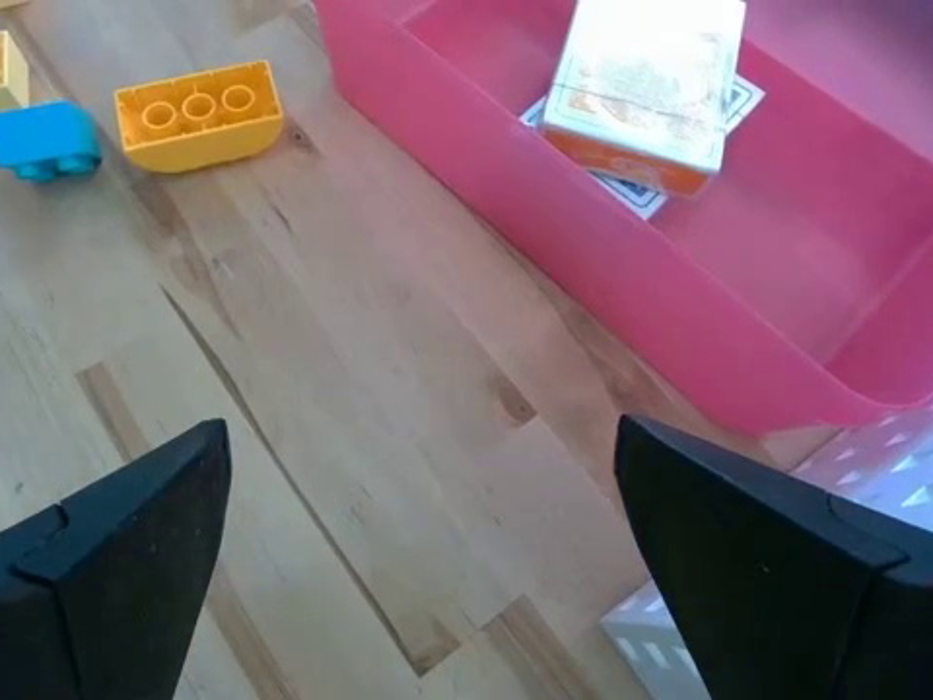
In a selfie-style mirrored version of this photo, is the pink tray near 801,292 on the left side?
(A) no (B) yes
B
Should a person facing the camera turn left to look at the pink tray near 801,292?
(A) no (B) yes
B
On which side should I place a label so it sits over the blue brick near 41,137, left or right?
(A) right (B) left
B
